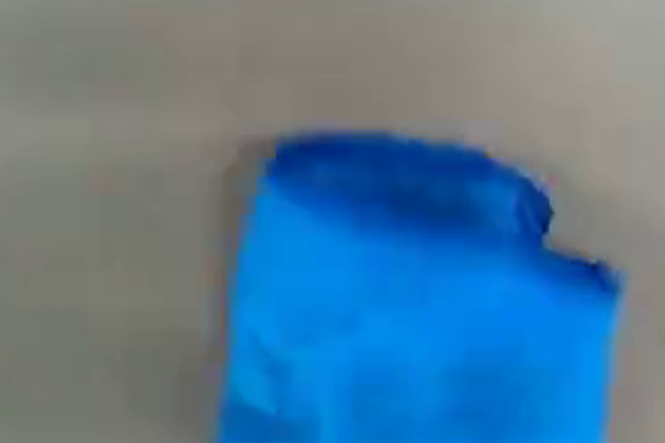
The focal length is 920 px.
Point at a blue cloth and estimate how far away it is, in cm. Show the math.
Location: (418, 352)
Edges: (225, 398), (600, 442)
Apparent span = √((600 − 225)² + (442 − 398)²) = 378 px
True span ≈ 9.8 cm
Depth = focal length × true span ÷ apparent span = 920 × 9.8 ÷ 378 = 23.9 cm
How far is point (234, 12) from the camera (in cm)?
22.6
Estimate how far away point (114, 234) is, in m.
0.244
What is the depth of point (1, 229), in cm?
24.3
